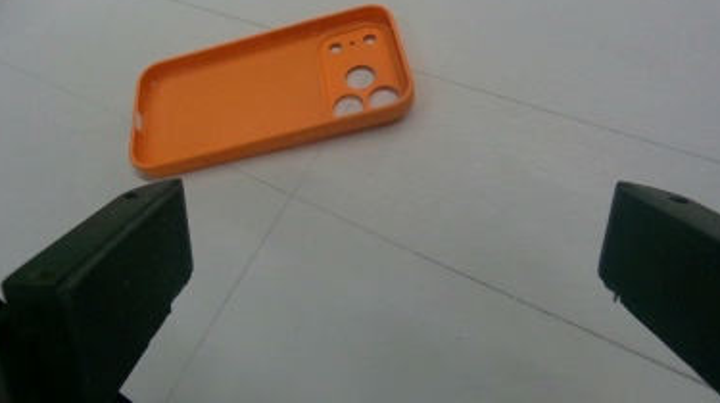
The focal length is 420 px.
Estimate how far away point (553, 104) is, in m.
0.21
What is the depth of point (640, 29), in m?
0.22
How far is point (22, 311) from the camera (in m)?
0.06
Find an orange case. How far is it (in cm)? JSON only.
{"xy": [252, 96], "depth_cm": 23.6}
